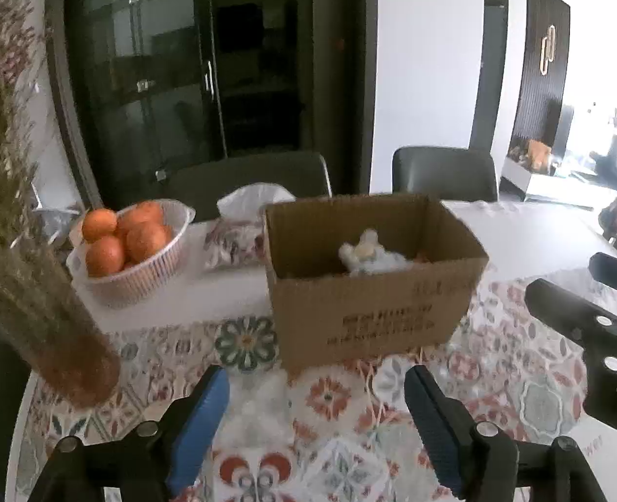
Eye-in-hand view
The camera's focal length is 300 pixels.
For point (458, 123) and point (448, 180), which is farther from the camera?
Point (458, 123)
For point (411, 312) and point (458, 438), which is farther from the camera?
Point (411, 312)
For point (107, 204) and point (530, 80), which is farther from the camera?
Point (530, 80)
